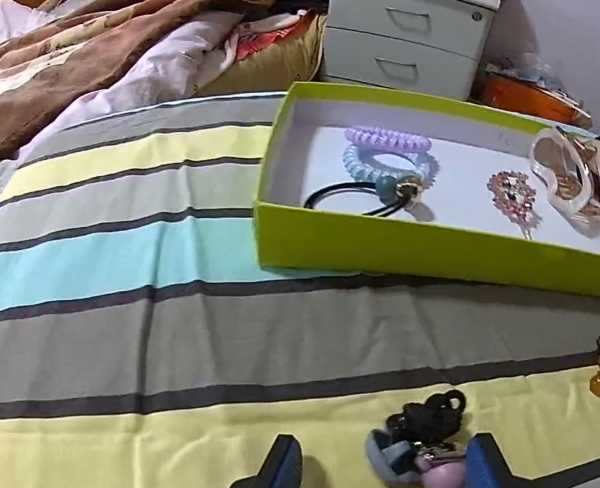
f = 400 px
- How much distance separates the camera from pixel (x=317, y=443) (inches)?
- 4.8 inches
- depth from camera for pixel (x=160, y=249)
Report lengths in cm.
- 18.9 centimetres
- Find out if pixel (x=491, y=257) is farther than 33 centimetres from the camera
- No
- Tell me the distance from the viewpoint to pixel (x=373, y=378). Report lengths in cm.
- 14.1 centimetres
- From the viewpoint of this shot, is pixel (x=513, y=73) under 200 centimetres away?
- Yes
